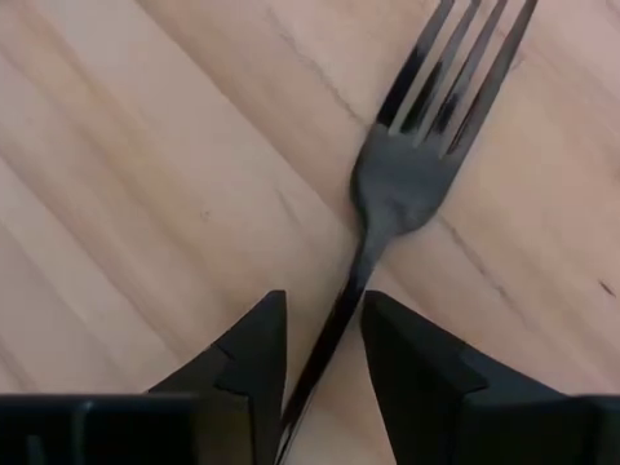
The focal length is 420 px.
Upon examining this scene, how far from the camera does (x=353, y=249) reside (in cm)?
9.8

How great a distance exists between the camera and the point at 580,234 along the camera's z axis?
3.95 inches

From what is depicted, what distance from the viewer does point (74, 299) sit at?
9.6cm

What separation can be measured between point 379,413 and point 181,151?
0.077m

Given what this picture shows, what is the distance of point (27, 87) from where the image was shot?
0.098 m

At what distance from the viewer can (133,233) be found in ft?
0.319

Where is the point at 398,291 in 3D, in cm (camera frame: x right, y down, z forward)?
(2.0, 1.4, 9.9)

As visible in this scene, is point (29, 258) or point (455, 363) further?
point (29, 258)

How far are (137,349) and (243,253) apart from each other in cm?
3.4

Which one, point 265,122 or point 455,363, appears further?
point 265,122

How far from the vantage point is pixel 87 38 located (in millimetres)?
99

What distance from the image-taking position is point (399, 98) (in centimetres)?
9.9

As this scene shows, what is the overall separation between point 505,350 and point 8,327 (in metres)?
0.117

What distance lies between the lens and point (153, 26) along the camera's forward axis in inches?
3.90

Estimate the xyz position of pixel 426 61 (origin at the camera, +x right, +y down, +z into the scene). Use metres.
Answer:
(0.027, -0.040, 0.100)

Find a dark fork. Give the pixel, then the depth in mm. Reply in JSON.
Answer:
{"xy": [397, 207], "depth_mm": 98}

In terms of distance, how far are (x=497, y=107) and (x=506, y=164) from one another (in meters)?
0.014

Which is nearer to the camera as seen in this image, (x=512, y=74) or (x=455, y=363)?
(x=455, y=363)
